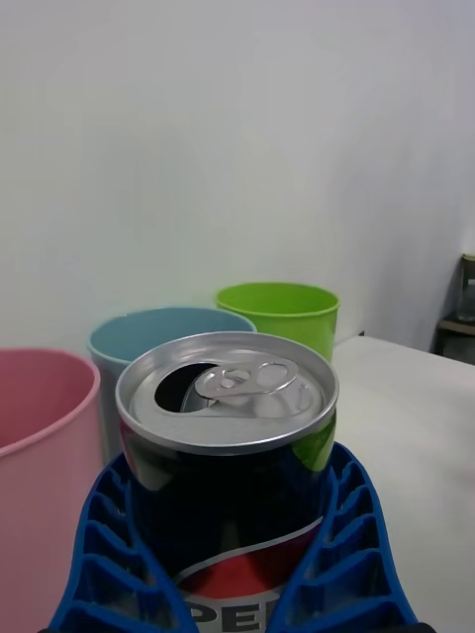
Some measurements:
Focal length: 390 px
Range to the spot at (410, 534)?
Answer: 41.6 centimeters
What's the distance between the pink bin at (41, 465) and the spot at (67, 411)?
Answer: 12.1 centimeters
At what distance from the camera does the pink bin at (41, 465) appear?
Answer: 22.6 centimeters
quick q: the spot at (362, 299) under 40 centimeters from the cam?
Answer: nope
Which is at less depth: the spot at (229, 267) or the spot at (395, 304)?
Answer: the spot at (229, 267)
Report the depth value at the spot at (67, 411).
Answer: 34.2 centimeters
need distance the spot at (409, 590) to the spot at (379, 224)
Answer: 75.9 centimeters
